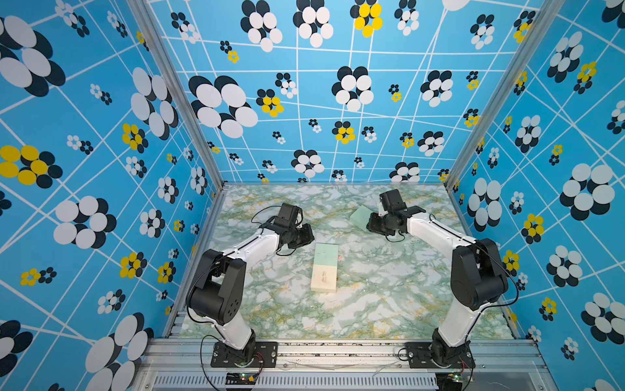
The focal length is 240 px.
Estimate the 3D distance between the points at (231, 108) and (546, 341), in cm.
135.4
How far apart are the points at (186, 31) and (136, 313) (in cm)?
89.7
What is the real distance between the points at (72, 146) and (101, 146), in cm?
6.9
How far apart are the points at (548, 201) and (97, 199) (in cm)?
124.8
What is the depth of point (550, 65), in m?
0.715
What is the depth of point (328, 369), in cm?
72.9
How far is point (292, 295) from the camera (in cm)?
87.6
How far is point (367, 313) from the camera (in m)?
0.835
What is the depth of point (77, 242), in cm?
54.5
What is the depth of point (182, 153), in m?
0.950
